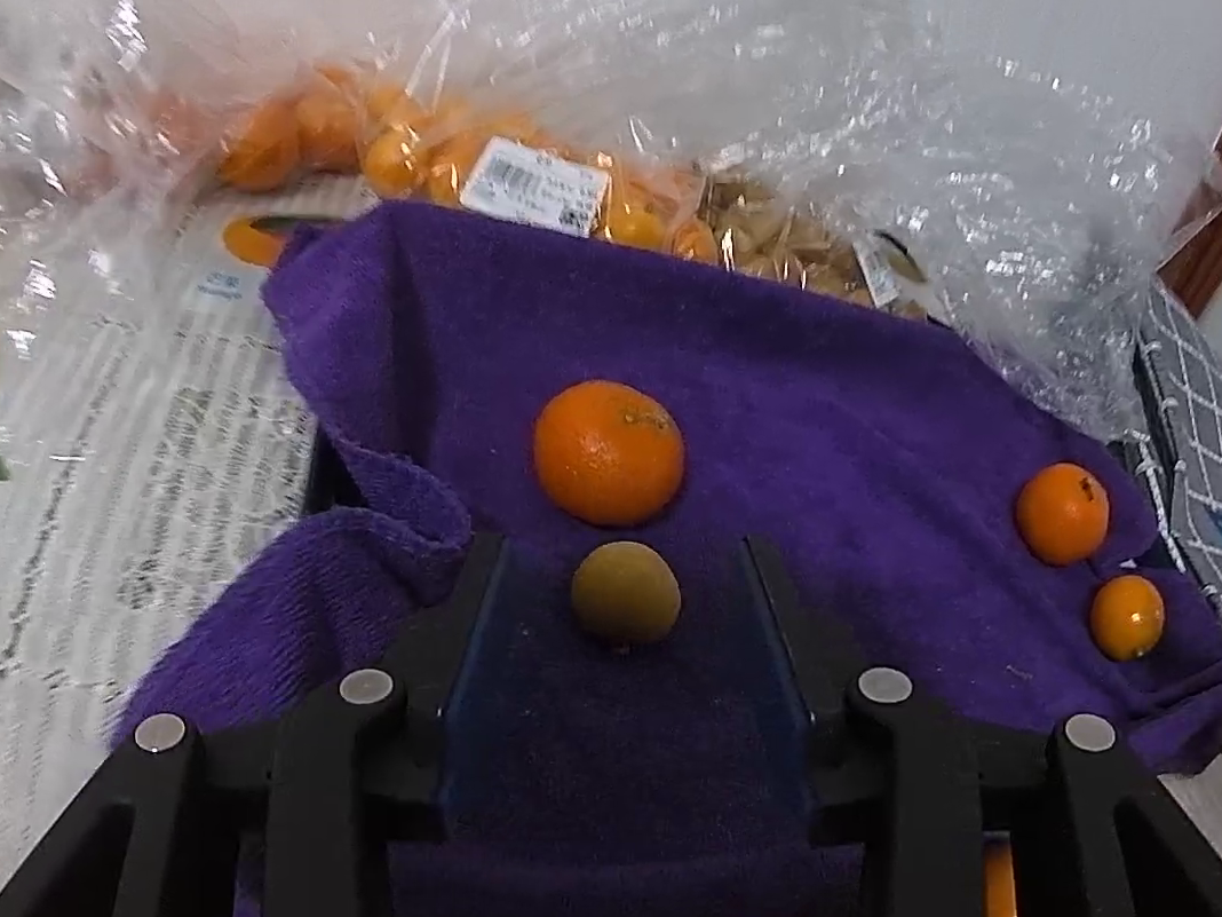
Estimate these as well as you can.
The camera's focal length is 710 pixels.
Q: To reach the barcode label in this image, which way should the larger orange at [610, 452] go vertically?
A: up
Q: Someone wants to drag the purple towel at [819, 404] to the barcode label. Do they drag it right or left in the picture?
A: left
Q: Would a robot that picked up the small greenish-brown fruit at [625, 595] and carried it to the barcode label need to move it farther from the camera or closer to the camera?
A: farther
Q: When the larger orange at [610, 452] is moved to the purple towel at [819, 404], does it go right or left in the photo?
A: right
